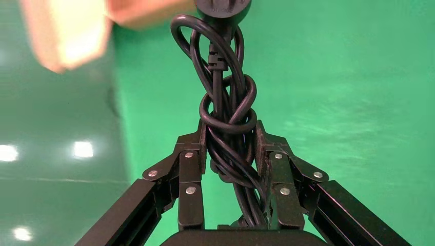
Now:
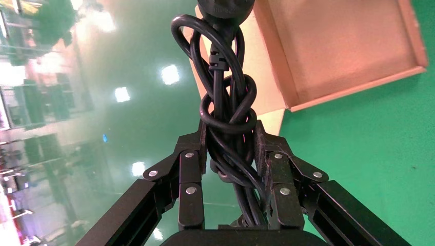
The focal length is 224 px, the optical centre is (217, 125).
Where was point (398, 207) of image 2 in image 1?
hidden
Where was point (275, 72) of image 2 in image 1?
out of view
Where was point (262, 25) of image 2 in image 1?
out of view
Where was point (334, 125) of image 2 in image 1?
[167, 49]
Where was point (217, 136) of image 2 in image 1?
moved
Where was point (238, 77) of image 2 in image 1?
moved
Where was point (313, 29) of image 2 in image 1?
out of view
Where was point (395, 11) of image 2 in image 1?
out of view
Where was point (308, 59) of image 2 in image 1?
out of view
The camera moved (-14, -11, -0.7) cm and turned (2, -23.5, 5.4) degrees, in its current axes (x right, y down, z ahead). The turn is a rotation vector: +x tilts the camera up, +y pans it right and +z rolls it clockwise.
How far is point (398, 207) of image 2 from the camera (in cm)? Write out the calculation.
In image 1: hidden, so can't triangulate
Estimated depth ≈ 34.8 cm
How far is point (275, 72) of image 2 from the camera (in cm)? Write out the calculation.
In image 1: out of view, so can't triangulate
Estimated depth ≈ 37.9 cm
